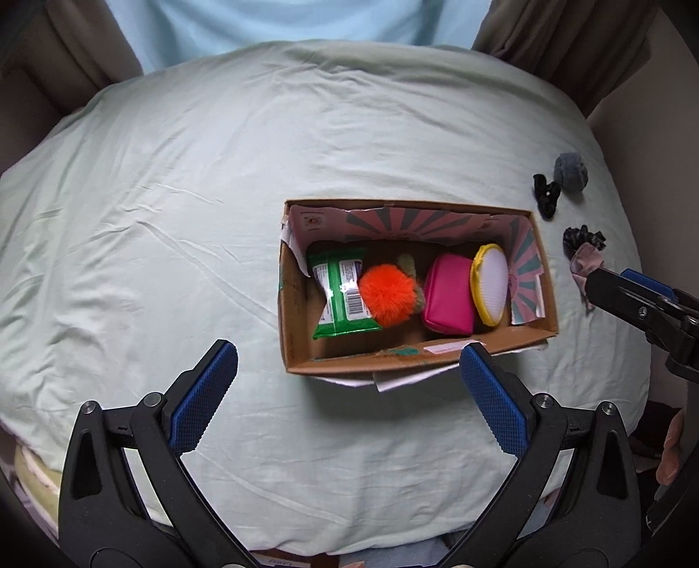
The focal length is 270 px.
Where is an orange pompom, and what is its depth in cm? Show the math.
Position in the image: (387, 295)
Endpoints: (377, 265), (405, 321)
Apparent size = sqrt((405 - 377)^2 + (321 - 265)^2) = 63 px
Real size: about 7.0 cm
Depth = focal length * real size / apparent size = 270 * 7.0 / 63 = 30.0 cm
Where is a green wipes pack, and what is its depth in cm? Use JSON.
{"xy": [338, 290], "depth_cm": 29.5}
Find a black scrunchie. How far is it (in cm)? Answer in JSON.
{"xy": [545, 194], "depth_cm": 39.4}
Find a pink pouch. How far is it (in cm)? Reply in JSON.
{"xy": [450, 295], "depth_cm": 31.1}
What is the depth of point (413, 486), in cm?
27.9
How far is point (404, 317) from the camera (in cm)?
29.2
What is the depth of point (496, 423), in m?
0.08
